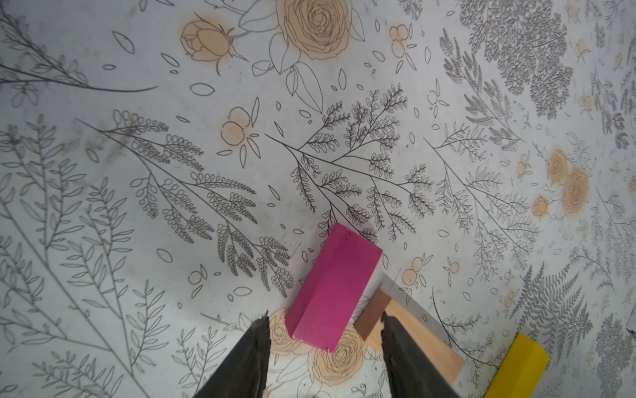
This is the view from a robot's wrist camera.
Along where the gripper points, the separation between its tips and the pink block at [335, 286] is 25 millimeters.
